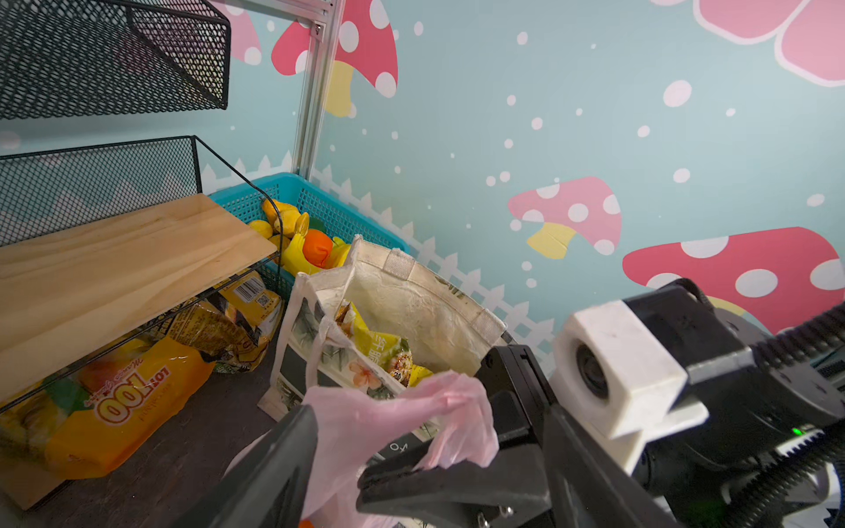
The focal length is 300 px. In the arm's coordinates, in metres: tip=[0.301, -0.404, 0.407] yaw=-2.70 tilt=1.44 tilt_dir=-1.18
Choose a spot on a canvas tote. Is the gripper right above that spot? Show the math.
Canvas tote: at (411, 297)
Where the gripper would land: (378, 490)
Offset right in the picture ≈ 0.058 m
Offset up in the picture ≈ 0.281 m
Picture right, in the arm's axes = (cos(yaw), sin(yaw)) = (cos(-2.70), sin(-2.70)) = (-0.904, -0.427)
Picture up, in the arm's axes = (-sin(yaw), cos(yaw)) = (0.427, -0.904)
Move = offset right × picture right + offset up × picture up = 0.058 × (-0.904, -0.427) + 0.281 × (0.427, -0.904) = (0.068, -0.279) m
New position = tip + move = (0.301, -0.404) + (0.068, -0.279) = (0.369, -0.683) m
Length of the move = √(0.068² + (-0.279)²) = 0.287 m
Lined up (within 0.02 m)? 0.287 ≥ 0.02, so no
